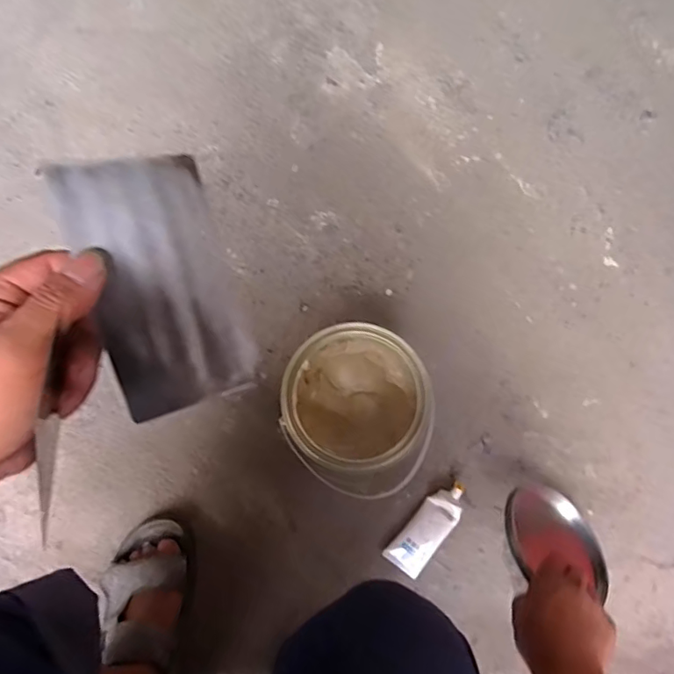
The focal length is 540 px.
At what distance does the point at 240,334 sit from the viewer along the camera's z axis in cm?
30.3

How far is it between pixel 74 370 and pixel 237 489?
1.562 feet

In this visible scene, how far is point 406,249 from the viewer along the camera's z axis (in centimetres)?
78.1

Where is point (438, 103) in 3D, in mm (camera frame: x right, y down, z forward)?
(157, -361, 836)

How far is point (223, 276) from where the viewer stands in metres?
0.778

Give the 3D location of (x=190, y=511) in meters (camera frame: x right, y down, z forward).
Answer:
(-0.192, 0.228, 0.707)

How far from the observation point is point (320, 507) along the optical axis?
707 mm

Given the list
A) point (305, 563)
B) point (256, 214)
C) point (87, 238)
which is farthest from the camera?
point (256, 214)

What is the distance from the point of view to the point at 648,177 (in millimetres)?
807

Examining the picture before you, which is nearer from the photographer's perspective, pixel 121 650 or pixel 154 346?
pixel 154 346

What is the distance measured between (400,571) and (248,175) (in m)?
0.595

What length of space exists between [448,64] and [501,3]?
14.0 centimetres

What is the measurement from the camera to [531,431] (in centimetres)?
73.3

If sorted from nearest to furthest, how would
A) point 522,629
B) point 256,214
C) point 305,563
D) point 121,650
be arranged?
1. point 522,629
2. point 121,650
3. point 305,563
4. point 256,214

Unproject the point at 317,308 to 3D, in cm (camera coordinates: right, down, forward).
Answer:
(-2.8, -4.0, 76.6)

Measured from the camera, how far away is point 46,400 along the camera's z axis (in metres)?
0.275

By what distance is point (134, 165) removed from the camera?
0.285 metres

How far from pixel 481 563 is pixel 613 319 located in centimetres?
38.5

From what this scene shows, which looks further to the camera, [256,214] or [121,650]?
[256,214]

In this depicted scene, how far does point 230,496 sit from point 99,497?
0.173m

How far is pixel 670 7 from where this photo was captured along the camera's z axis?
0.877m

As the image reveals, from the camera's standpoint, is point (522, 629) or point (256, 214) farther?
point (256, 214)

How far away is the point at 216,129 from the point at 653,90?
680mm
